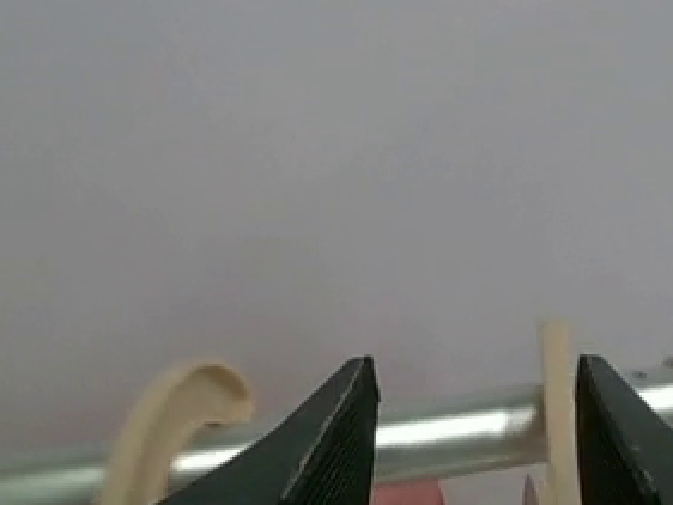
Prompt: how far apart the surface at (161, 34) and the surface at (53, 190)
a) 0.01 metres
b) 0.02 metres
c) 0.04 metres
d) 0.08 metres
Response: d

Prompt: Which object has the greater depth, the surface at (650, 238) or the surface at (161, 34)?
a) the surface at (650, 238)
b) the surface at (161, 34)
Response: a

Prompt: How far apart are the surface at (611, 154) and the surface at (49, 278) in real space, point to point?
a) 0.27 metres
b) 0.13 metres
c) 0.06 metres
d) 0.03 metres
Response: a

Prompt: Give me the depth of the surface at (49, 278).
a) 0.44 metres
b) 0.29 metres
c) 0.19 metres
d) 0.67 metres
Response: a

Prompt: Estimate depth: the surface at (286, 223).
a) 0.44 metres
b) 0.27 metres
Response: a

